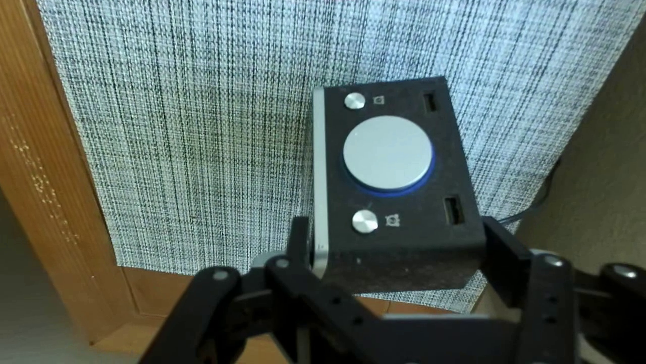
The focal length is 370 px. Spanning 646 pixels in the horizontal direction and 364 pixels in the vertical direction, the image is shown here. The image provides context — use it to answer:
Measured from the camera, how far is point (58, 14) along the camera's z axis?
0.21 m

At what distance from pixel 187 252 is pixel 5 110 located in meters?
0.17

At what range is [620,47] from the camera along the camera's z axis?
0.686 ft

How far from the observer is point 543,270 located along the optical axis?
0.360 ft

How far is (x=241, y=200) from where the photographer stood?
291mm

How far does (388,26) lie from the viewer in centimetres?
21.0

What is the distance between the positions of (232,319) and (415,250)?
0.07m

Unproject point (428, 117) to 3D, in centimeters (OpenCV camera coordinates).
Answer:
(4.7, -3.0, 16.8)

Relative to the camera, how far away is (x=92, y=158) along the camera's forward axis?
0.28 meters

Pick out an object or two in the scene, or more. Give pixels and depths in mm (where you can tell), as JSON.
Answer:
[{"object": "large silver knob", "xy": [388, 152], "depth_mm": 156}, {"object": "thin cord", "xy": [534, 204]}]

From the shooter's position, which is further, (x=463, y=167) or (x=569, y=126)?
(x=569, y=126)

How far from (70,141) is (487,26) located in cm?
28.7

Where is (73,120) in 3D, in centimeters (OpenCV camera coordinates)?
(-17.5, -4.4, 25.7)

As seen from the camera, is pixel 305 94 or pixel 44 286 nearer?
pixel 305 94

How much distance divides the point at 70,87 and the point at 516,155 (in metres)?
0.30

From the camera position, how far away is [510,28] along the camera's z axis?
0.21 meters

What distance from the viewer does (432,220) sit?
0.14 meters

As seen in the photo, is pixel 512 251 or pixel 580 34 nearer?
pixel 512 251
